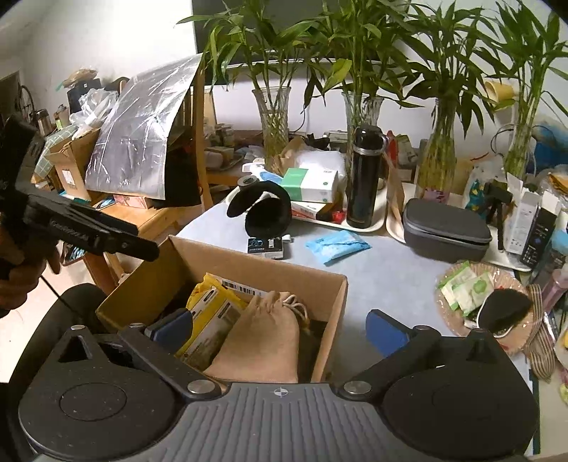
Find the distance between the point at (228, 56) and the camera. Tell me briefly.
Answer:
About 53.3 centimetres from the camera.
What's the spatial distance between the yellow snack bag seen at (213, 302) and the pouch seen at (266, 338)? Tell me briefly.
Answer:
Looks like 10.4 centimetres.
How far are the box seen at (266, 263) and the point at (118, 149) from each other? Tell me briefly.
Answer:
83.1 centimetres or so.
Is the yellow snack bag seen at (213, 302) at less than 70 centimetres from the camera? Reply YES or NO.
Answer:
YES.
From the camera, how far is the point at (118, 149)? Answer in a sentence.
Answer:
The camera is 78.8 centimetres from the point at (118, 149).
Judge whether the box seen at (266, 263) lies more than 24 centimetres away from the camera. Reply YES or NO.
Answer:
YES.
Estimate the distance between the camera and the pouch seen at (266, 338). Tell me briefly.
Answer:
About 26.8 centimetres.
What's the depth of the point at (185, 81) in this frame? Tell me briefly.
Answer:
Somewhere near 71.6 centimetres.
